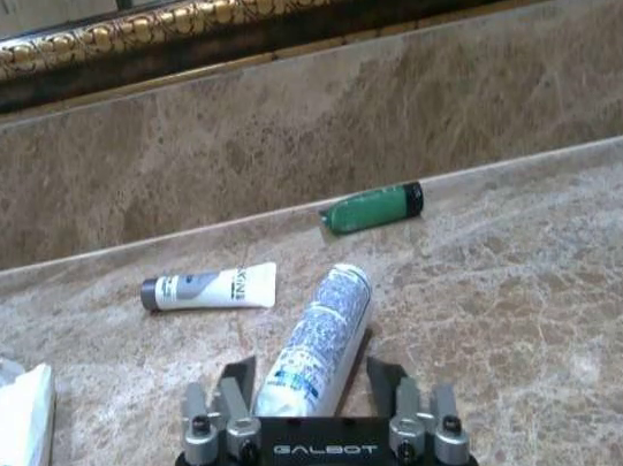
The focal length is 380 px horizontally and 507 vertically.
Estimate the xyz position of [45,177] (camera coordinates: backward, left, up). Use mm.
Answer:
(-394, 290, 45)

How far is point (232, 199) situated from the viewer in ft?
1.389

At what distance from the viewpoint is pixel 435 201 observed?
1.306 ft

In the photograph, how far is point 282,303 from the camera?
305 mm

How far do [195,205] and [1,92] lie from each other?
204 mm

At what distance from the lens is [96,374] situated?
10.60 inches

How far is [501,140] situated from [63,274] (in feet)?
1.641

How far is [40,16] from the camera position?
7.254 feet

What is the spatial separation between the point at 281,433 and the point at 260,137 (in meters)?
0.304

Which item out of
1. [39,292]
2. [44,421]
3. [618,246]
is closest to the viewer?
[44,421]

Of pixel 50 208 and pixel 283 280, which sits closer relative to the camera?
pixel 283 280

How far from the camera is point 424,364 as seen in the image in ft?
0.778

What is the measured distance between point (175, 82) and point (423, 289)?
284 millimetres

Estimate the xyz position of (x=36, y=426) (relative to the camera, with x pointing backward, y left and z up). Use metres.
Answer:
(-0.210, 0.164, -0.086)

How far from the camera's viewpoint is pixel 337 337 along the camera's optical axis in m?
0.214

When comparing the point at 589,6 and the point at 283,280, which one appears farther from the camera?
the point at 589,6

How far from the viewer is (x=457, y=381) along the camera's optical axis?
0.224 m

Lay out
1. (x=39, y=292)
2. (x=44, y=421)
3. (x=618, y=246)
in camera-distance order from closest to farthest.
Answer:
(x=44, y=421)
(x=618, y=246)
(x=39, y=292)

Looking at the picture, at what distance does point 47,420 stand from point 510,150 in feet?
1.560

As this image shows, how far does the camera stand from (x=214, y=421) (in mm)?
135

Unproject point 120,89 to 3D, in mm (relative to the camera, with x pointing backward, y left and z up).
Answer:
(-378, 196, 110)

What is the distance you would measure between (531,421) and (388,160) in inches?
10.58

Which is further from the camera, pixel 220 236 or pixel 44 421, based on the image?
pixel 220 236
